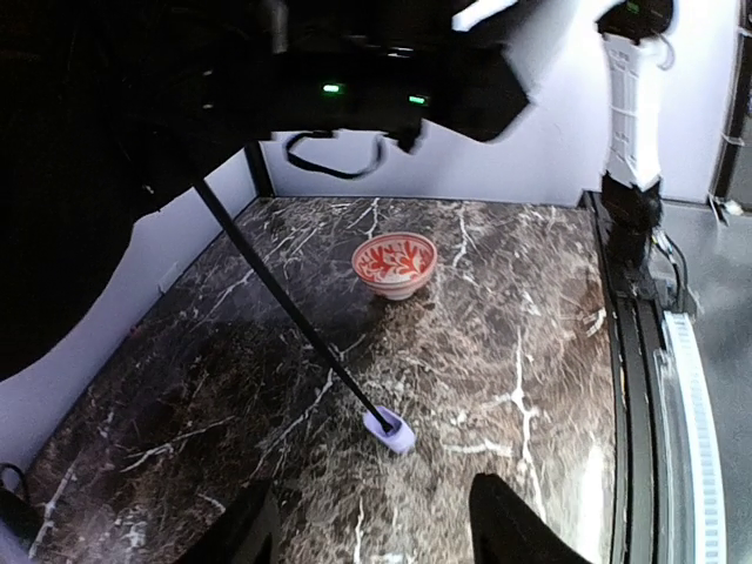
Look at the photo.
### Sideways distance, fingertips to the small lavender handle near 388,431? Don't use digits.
right two centimetres

